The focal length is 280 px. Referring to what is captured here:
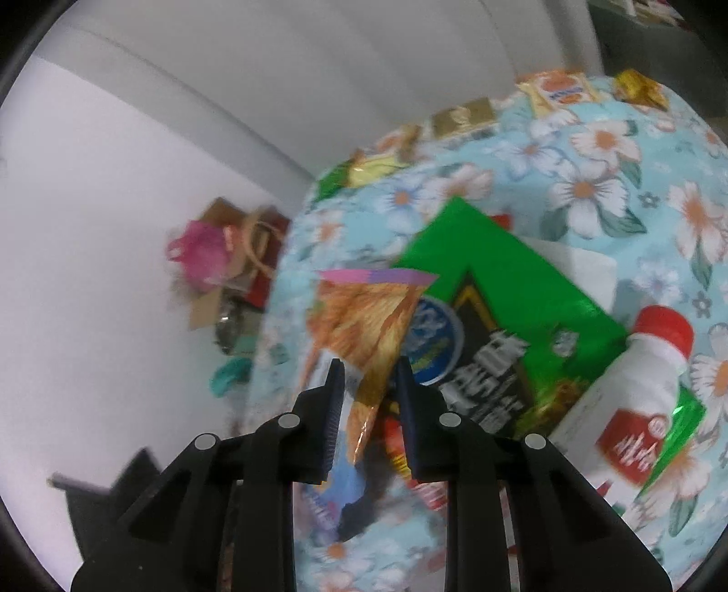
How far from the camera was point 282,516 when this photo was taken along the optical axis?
0.045 m

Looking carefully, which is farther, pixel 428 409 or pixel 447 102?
pixel 447 102

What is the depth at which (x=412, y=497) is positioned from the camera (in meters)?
0.160

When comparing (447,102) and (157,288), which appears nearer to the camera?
(447,102)

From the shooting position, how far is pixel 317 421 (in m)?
0.081

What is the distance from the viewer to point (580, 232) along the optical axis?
15.0cm

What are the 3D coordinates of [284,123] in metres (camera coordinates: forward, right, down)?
(0.836, -0.312, -0.633)

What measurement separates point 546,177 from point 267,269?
877mm

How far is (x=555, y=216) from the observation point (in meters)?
0.165

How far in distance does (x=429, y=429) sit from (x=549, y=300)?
115 millimetres

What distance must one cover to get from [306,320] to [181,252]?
843 mm

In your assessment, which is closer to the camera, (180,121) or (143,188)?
(180,121)

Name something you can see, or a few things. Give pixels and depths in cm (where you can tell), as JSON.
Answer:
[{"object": "red cap", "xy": [664, 329]}, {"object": "round blue-lidded tin", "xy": [436, 345], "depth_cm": 15.6}, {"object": "green bag", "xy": [500, 291], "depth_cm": 15.7}, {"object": "orange snack bag", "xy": [364, 318]}]

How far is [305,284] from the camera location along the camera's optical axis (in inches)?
12.37

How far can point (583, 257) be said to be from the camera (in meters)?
0.146

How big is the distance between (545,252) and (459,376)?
10.3cm

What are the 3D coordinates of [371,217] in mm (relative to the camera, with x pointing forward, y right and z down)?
(284, 0, -85)

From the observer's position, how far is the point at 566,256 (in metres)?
0.153
